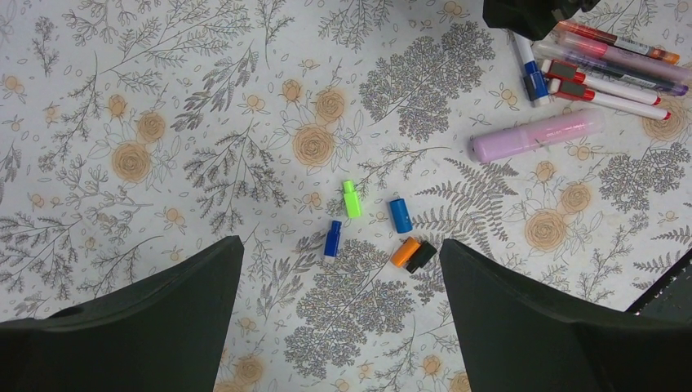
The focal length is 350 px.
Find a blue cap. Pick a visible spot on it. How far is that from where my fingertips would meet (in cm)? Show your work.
Where the fingertips would meet: at (342, 244), depth ≈ 14.9 cm
Blue cap: at (397, 204), depth ≈ 32.6 cm
Forward = object depth − fingertip depth = 32.6 − 14.9 = 17.7 cm
Right of the fingertips ≈ 4.9 cm
Down from the fingertips ≈ -1.4 cm
Distance = √(forward² + right² + down²) = √(17.7² + 4.9² + (-1.4)²) = 18.4 cm
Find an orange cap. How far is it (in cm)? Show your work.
Location: (410, 247)
Edges: (394, 264), (415, 240)
Size in pixels = √((415 − 394)² + (264 − 240)²) = 32 px
Real size ≈ 3.0 cm
Distance from the camera = focal length × real size / size in pixels = 350 × 3.0 / 32 = 32.8 cm
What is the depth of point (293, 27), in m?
0.326
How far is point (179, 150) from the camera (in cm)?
34.2
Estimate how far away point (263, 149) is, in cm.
33.8
